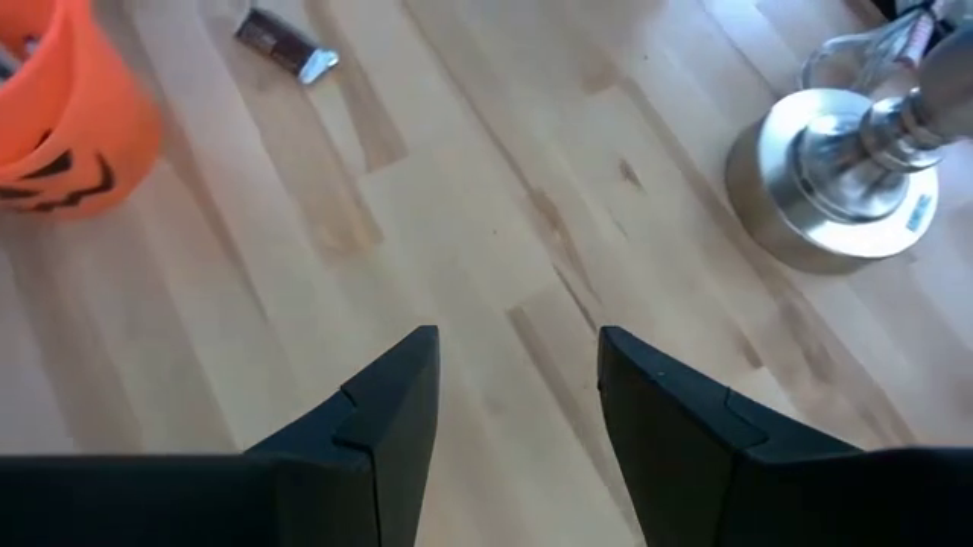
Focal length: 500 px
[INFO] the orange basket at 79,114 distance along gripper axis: 6.5 inches
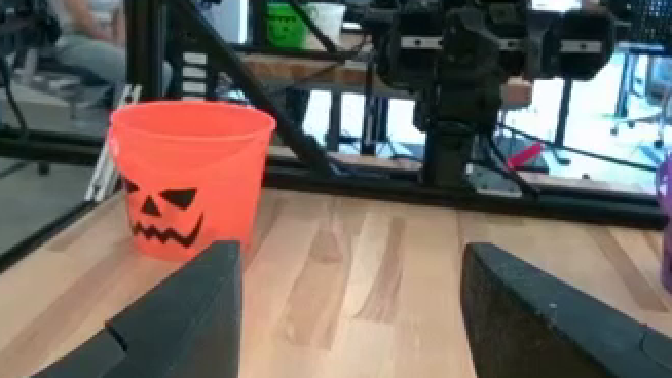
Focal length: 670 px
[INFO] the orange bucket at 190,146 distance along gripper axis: 16.4 inches
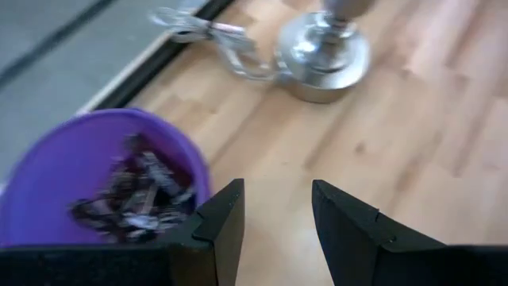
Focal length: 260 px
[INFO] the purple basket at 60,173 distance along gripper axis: 4.0 inches
